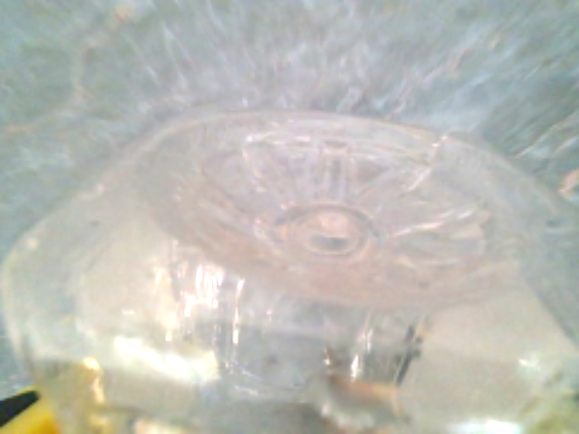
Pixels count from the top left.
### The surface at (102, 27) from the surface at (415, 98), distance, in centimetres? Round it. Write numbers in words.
twenty-two centimetres

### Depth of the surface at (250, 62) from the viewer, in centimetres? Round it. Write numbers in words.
twenty-three centimetres

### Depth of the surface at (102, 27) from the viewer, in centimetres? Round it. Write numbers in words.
twenty-four centimetres

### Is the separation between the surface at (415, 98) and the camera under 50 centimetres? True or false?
true

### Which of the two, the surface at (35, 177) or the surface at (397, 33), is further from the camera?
the surface at (35, 177)

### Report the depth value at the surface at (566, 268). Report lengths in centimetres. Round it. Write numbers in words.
twenty-one centimetres

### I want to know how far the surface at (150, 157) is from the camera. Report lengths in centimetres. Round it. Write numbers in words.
twenty-five centimetres

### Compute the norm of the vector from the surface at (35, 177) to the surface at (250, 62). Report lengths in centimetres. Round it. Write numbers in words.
eighteen centimetres

